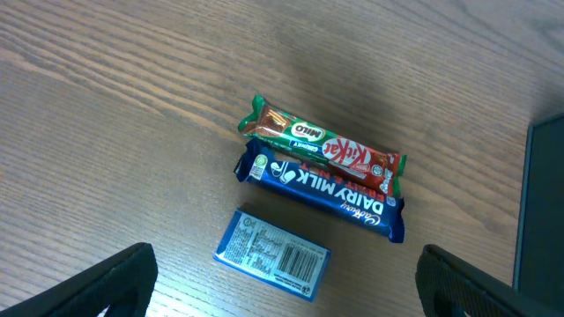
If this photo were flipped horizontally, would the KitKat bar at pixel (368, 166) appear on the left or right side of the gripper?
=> left
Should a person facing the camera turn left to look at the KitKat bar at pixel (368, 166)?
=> yes
